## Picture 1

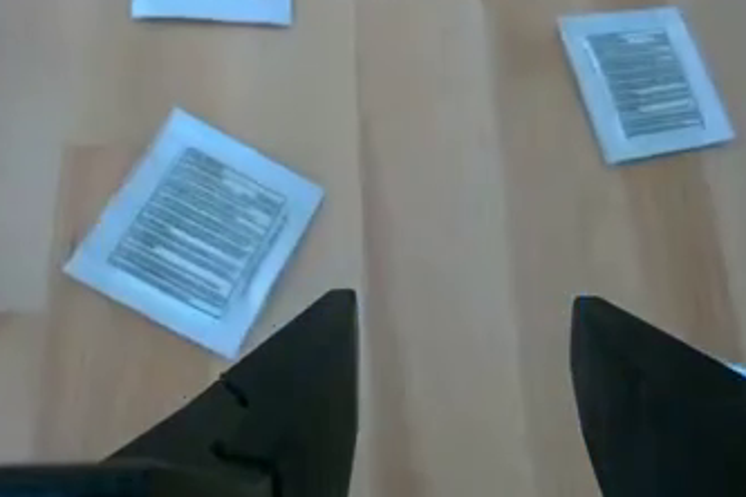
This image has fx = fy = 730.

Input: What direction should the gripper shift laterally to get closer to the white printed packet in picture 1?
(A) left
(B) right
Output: (A)
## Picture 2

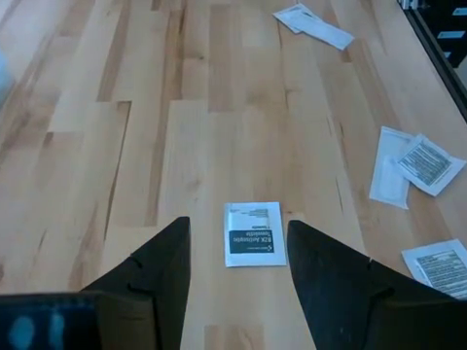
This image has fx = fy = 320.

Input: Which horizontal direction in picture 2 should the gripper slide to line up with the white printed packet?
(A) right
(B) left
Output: (A)
